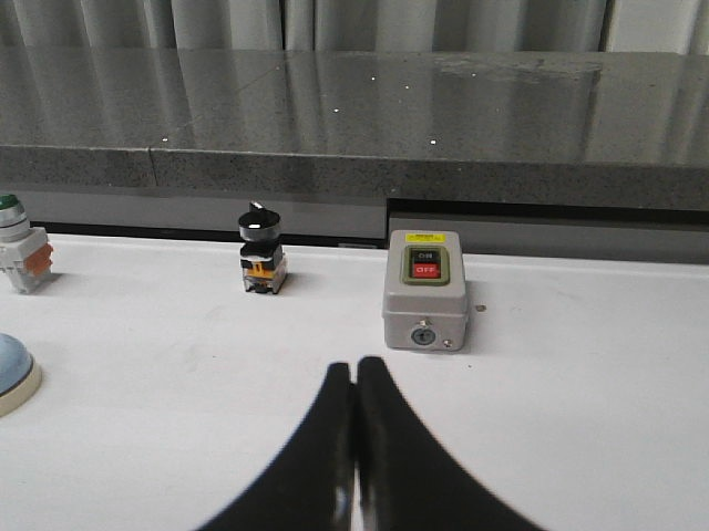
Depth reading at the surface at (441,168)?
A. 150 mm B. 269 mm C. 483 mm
C
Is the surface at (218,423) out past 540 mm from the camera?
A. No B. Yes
A
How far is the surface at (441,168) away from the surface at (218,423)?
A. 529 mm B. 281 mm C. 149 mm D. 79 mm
B
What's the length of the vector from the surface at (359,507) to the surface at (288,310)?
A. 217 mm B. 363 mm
B
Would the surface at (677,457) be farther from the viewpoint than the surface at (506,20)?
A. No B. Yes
A
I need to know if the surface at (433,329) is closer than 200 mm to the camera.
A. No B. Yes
A
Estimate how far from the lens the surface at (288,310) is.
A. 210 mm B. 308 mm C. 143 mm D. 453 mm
D
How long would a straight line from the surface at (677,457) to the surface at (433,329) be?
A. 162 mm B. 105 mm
A
